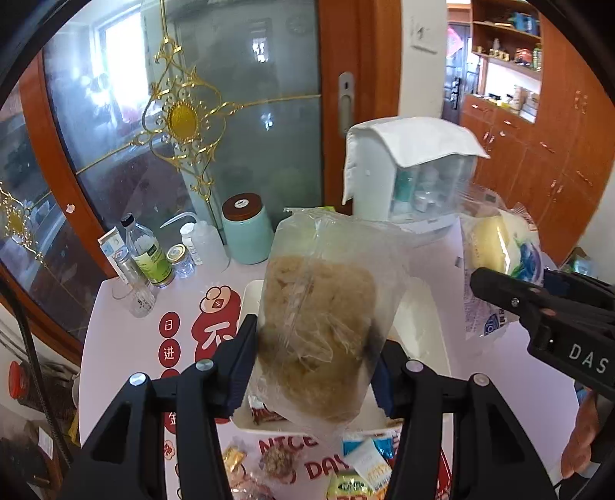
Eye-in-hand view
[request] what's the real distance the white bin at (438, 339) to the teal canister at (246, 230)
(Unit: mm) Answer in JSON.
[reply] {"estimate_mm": 410}
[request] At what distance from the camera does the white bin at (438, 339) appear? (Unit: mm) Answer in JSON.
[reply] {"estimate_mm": 313}
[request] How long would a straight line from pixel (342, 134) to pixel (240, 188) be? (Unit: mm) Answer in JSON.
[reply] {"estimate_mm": 275}
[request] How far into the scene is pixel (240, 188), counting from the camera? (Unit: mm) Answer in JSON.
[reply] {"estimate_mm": 538}
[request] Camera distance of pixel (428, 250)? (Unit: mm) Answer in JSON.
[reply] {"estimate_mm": 543}
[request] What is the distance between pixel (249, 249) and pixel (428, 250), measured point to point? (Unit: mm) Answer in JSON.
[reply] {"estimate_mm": 437}
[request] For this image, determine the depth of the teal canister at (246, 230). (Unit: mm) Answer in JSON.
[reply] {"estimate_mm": 473}
